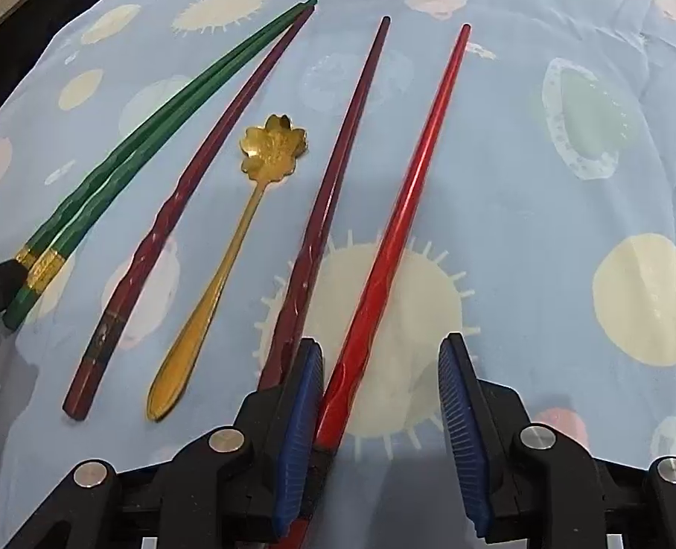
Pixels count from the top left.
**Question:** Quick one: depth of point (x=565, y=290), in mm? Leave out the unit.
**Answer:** 127

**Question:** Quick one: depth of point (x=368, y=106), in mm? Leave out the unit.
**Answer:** 181

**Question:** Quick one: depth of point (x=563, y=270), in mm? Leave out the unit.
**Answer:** 130

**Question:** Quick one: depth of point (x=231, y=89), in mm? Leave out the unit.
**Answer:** 205

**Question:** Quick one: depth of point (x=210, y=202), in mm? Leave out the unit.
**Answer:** 170

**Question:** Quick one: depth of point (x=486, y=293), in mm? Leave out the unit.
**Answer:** 131

